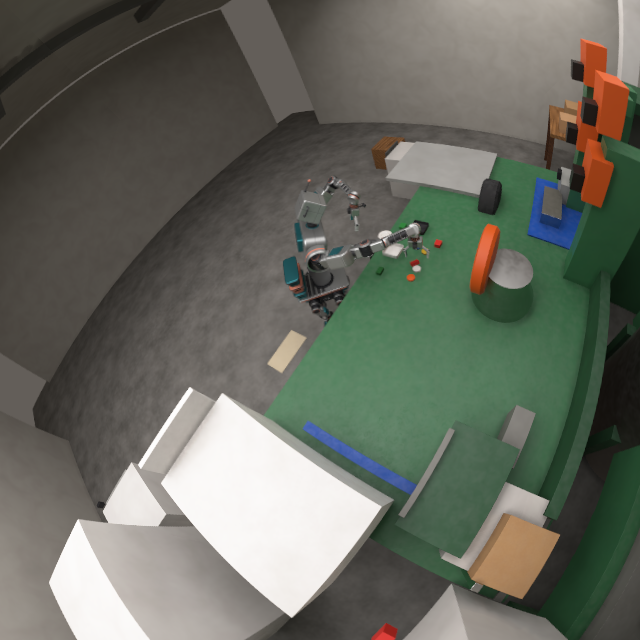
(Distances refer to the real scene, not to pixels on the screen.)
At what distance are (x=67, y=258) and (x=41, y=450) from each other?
12.298 ft

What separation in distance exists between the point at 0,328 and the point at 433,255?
24.282 feet

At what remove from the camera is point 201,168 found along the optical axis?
6136mm

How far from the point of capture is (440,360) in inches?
65.49

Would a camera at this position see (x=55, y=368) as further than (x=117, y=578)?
Yes

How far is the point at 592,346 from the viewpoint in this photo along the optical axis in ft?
3.872

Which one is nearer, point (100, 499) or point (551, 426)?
point (551, 426)

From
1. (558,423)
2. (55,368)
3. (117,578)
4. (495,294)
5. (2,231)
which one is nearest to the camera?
(117,578)

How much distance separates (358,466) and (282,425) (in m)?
0.546

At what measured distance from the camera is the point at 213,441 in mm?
1241

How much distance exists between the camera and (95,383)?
3.934m

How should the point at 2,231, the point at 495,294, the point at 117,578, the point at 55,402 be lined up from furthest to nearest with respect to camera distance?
the point at 55,402 > the point at 2,231 > the point at 495,294 > the point at 117,578

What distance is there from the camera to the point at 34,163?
10.107ft

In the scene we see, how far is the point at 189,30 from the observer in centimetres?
399.3

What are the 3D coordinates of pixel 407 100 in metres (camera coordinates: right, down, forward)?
(1.750, -4.391, 4.617)

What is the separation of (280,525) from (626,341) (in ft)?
8.299

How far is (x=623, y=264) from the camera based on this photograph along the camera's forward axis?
1668 mm

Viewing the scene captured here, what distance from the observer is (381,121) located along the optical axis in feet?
17.768

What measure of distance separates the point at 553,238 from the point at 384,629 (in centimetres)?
262.1

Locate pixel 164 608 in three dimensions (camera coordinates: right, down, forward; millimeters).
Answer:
(-703, 1304, 744)

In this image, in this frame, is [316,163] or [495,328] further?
[316,163]

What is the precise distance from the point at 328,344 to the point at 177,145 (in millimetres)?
6294

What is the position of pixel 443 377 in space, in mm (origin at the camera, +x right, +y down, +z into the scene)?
(720, 335, 1604)
